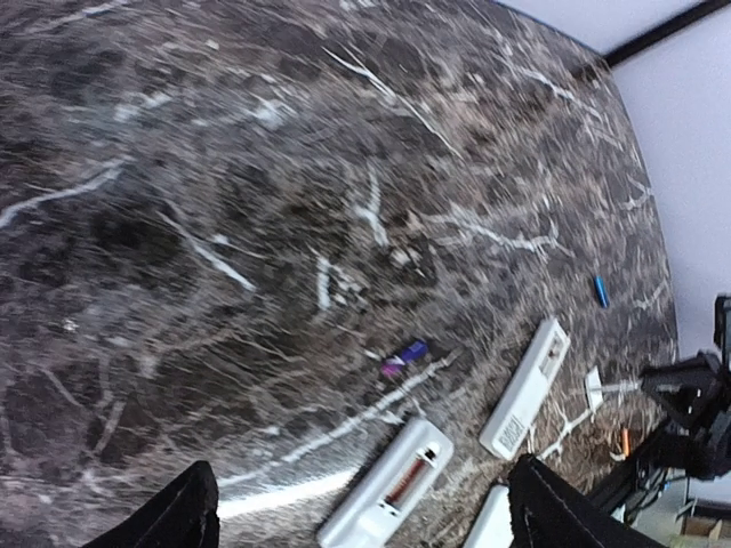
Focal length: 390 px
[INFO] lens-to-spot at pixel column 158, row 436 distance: 0.225 m.
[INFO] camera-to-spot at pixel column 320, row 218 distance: 0.297 m.
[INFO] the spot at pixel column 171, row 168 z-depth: 0.254 m.
